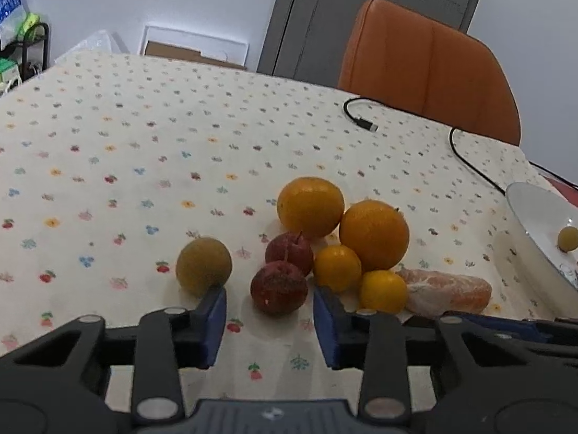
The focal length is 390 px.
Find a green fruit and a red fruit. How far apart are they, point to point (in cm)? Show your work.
Green fruit: at (204, 263), depth ~ 16.7 cm
Red fruit: at (289, 246), depth ~ 19.3 cm
Offset across the image ~ 3.8 cm
Depth offset = 19.3 - 16.7 = 2.6 cm
Distance = sqrt(offset across the image**2 + depth offset**2) = sqrt(3.8**2 + 2.6**2) = 4.6 cm
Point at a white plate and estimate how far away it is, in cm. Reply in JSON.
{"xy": [538, 213], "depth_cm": 32.1}
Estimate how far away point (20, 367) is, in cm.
6.2
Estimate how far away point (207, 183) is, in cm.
25.3
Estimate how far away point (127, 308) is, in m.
0.16
